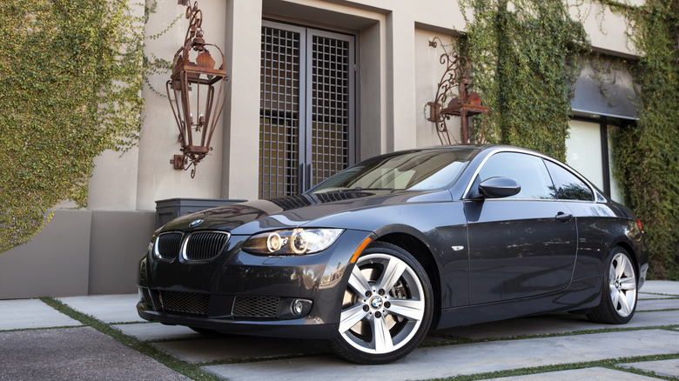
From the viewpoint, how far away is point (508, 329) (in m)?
4.55

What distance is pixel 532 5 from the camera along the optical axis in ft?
35.5

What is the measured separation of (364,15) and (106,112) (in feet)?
13.8

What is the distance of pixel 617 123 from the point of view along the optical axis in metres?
12.4

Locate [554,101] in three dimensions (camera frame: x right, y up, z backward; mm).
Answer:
(3795, 1578, -10820)

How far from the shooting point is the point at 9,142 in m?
6.45

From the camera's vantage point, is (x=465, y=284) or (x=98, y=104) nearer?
(x=465, y=284)

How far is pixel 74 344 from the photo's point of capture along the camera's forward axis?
3.74 meters

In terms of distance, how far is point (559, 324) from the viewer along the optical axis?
4.88m

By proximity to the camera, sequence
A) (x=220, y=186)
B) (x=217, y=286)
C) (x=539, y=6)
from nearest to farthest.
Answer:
(x=217, y=286) → (x=220, y=186) → (x=539, y=6)

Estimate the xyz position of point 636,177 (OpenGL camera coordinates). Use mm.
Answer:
(5907, 251, -12156)

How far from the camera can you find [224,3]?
8312mm

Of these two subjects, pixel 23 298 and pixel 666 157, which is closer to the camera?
pixel 23 298

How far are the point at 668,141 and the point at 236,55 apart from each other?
8.93 m

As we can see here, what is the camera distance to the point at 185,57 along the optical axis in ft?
23.7

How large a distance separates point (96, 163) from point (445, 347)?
488cm

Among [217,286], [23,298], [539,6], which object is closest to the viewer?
[217,286]

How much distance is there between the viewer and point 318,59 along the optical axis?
9.35m

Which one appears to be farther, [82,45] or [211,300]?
[82,45]

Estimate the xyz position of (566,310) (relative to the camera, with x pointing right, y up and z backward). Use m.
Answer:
(1.65, -0.87, -4.46)

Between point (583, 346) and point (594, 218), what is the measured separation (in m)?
1.32

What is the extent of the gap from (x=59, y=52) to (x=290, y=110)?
332 cm

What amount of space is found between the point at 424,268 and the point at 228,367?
1265 mm
